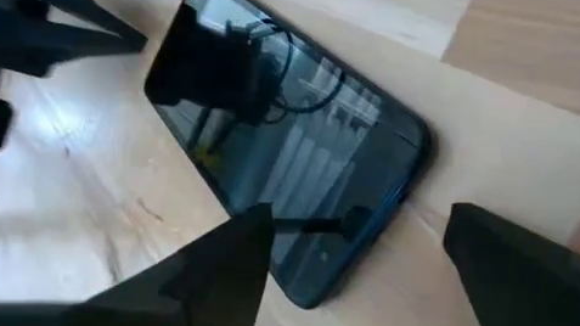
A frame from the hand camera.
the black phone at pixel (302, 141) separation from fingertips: 4 centimeters
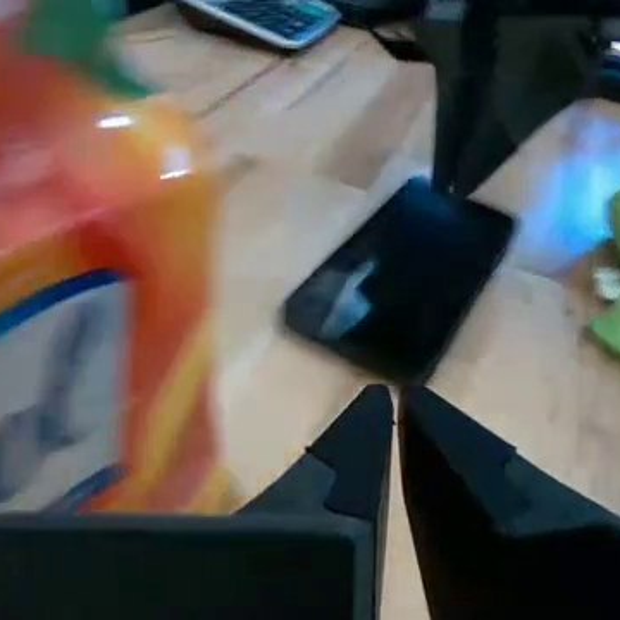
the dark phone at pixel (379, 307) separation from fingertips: 16 centimeters
